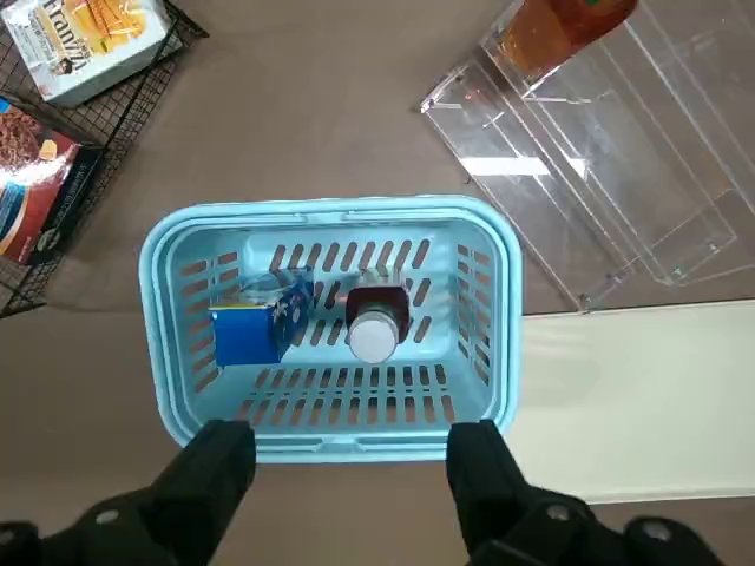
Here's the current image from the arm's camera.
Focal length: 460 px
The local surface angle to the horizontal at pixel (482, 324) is 85 deg.
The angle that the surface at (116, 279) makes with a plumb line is 90 deg.
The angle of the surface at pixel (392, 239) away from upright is 88 deg.
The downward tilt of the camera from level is 79 deg.
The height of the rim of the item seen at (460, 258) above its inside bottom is 17.9 centimeters.
